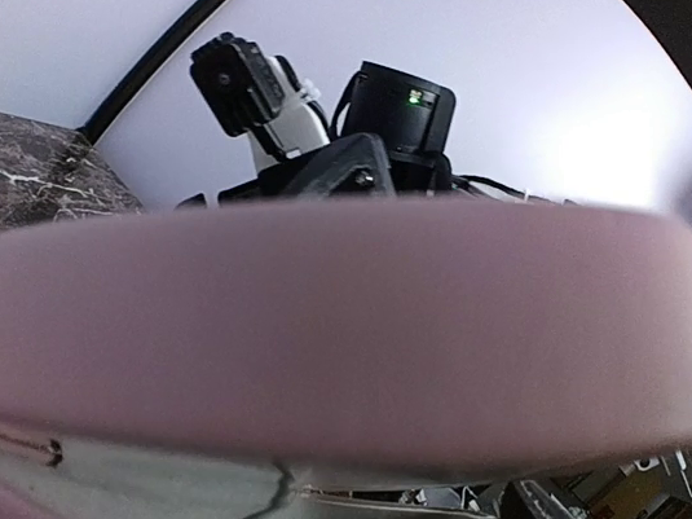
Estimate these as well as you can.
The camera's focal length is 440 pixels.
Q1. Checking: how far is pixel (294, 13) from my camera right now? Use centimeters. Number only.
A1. 72.5

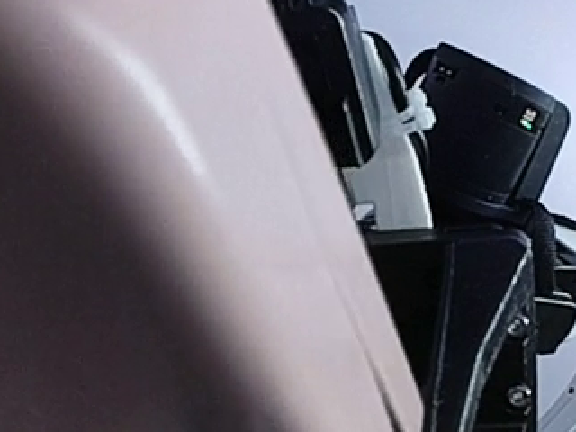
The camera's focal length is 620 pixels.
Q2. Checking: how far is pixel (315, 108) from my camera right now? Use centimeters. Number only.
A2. 16.9

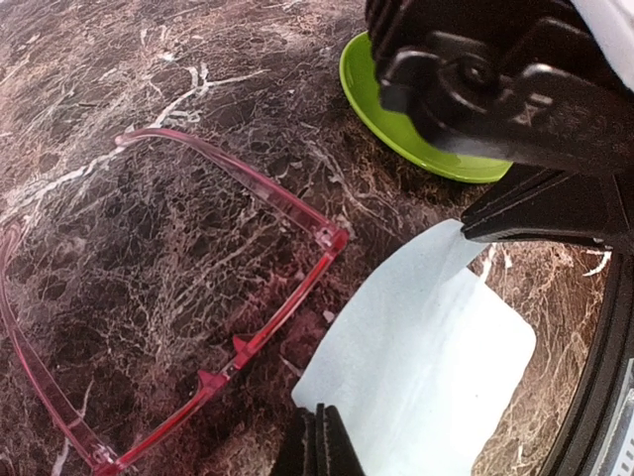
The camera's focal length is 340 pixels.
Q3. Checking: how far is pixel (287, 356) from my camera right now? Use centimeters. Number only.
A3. 15.5

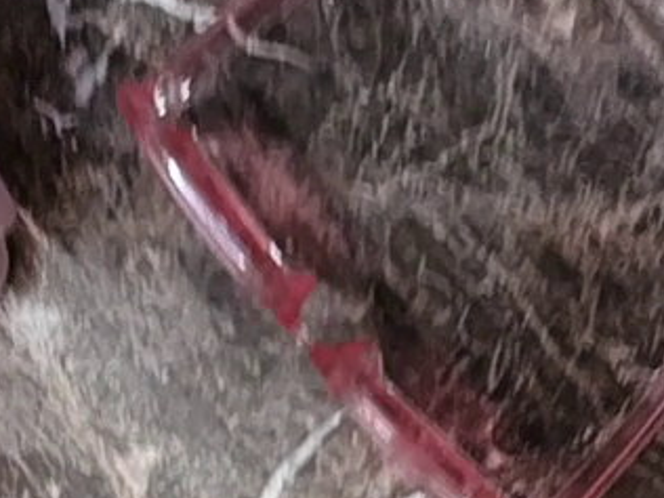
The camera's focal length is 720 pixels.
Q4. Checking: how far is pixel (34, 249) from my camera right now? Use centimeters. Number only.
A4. 20.7

